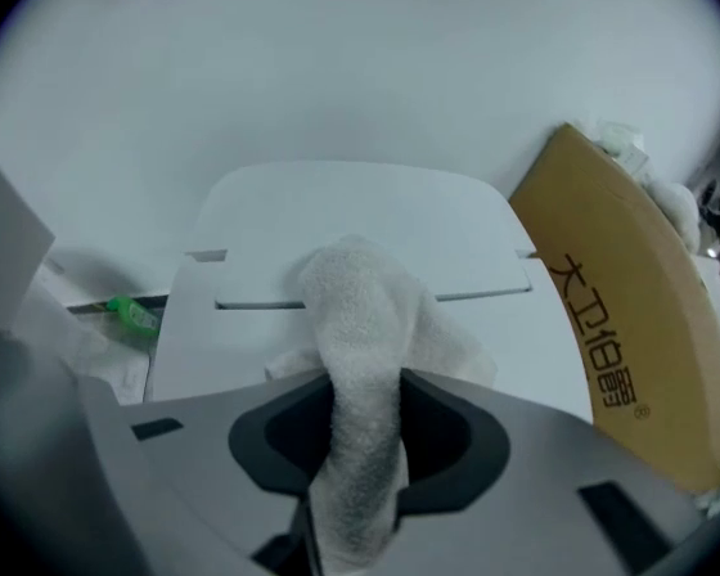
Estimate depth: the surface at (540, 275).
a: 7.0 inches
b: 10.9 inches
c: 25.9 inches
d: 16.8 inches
a
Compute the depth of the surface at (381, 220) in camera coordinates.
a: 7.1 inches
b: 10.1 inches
a
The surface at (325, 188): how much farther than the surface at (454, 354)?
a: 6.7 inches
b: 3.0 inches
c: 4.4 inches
b
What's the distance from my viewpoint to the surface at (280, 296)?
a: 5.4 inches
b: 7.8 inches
a
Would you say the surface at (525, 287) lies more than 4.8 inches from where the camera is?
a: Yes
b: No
a
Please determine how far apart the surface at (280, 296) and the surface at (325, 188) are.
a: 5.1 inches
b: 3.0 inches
a
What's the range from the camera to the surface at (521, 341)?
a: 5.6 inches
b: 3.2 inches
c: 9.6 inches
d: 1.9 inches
a
